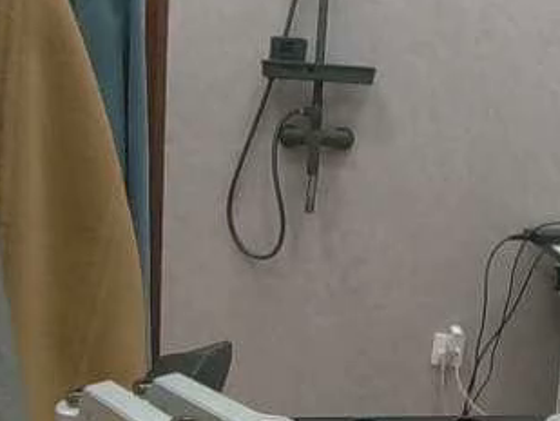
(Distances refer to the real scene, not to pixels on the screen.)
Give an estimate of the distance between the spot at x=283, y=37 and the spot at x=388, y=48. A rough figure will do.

Approx. 1 ft

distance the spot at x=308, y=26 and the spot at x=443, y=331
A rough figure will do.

Approx. 3 ft

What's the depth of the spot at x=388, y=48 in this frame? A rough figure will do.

Approx. 6 ft

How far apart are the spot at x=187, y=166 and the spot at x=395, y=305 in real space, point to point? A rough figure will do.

Approx. 2 ft

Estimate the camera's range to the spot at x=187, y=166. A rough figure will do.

Approx. 6 ft

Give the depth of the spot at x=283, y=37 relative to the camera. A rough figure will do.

Approx. 6 ft

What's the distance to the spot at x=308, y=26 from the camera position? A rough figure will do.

Approx. 6 ft

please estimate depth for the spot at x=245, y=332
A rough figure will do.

Approx. 6 ft

